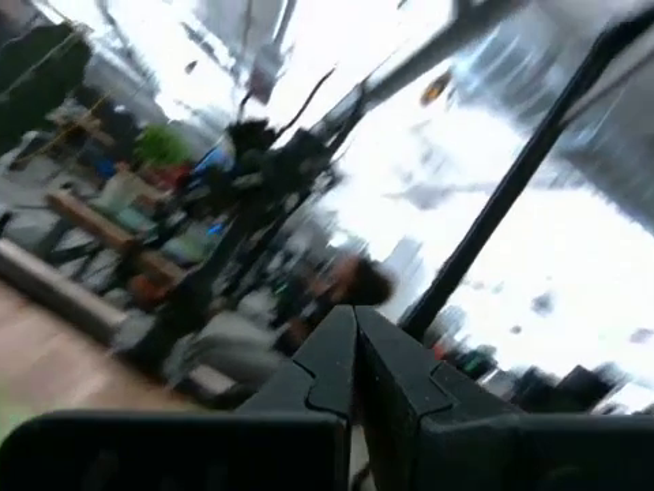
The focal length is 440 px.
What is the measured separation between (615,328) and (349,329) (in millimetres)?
4291

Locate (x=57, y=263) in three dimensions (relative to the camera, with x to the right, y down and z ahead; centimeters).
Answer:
(-125.4, 8.6, 201.4)

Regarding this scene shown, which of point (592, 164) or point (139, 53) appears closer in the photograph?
point (592, 164)

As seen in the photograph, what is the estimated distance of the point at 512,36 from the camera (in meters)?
2.479

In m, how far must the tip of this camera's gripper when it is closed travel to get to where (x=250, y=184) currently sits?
0.442

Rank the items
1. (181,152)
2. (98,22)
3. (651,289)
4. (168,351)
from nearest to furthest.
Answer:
(168,351)
(181,152)
(651,289)
(98,22)

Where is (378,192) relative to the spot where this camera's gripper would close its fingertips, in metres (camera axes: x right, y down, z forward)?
(0.466, -0.508, 4.028)

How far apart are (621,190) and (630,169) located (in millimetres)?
136

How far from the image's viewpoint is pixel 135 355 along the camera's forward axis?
2.361 ft

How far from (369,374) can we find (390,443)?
0.53 inches

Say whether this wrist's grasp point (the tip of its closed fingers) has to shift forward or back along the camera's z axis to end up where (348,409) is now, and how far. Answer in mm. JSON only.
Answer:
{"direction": "back", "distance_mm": 50}

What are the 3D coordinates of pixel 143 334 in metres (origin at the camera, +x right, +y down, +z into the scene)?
(-0.316, 0.154, 0.749)

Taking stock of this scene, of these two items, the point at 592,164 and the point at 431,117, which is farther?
the point at 431,117

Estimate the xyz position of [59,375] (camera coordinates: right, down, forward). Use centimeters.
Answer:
(-34.4, 16.7, 55.3)

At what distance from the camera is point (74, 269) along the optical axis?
2.292 m

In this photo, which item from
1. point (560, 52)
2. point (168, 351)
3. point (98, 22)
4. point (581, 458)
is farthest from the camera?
point (98, 22)

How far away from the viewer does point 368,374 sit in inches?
3.31

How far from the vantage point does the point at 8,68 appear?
1.400 feet

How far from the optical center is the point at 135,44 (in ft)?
15.437

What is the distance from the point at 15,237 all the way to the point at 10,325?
6.051ft

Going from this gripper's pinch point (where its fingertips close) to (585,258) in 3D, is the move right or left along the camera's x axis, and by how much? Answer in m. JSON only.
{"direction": "right", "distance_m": 2.073}

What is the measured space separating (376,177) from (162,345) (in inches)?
140.55

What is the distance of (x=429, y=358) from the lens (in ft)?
0.248

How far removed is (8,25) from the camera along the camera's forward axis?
455.7 centimetres

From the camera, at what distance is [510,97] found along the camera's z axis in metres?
2.886

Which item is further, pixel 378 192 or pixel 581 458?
pixel 378 192

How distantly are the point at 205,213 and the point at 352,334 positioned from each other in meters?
0.490
